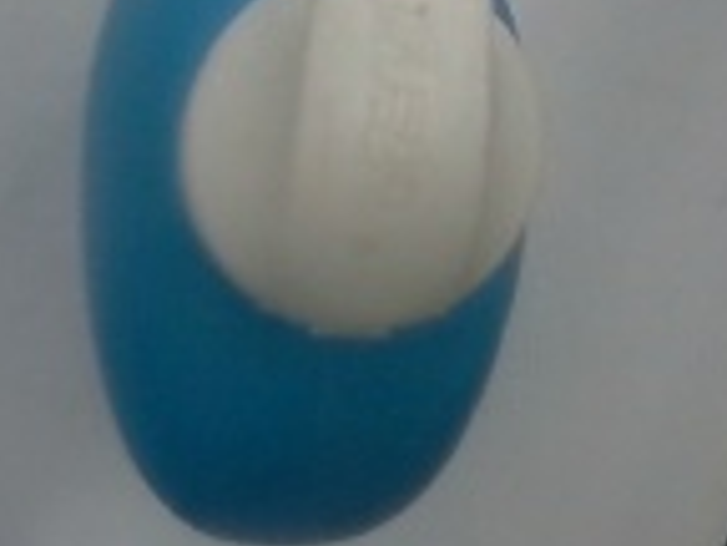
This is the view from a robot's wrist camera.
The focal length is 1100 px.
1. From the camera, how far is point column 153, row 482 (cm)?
13.8
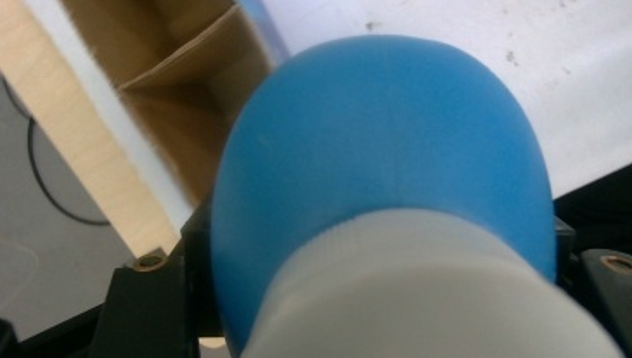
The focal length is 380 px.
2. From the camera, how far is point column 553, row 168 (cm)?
39.7
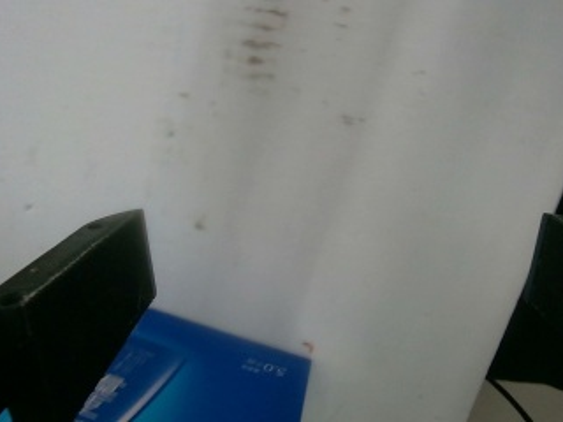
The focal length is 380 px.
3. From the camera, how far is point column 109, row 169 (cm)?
32.1
